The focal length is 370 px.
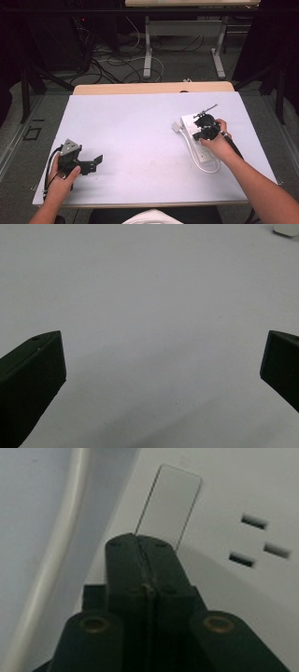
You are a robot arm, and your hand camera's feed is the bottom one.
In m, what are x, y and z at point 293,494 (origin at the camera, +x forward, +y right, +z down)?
(0.121, 0.044, -0.021)

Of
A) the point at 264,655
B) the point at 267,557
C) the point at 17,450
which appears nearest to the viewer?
the point at 264,655

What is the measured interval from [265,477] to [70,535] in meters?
0.065

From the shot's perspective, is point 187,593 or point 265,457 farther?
point 265,457

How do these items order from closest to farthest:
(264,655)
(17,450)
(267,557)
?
(264,655)
(267,557)
(17,450)

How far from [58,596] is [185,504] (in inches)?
2.26

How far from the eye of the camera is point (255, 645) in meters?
0.067

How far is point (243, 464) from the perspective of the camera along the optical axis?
0.122m

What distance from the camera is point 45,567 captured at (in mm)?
119

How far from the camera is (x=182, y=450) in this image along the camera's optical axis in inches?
4.77

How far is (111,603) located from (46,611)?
67mm

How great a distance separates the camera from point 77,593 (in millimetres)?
136

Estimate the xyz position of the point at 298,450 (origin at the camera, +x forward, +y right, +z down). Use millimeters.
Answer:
(124, 47, -35)

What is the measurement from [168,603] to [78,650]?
20 millimetres

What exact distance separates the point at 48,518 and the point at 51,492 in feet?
0.034

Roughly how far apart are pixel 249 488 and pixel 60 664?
0.086m

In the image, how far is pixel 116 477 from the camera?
144mm

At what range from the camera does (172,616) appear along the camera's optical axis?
7.4 centimetres

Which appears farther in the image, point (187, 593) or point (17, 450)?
point (17, 450)

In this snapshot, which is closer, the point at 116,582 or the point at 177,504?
the point at 116,582

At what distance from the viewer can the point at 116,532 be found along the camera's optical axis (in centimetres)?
11.6

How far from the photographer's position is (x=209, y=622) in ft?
0.239

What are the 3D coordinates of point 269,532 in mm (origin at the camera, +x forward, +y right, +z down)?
(119, 36, -9)
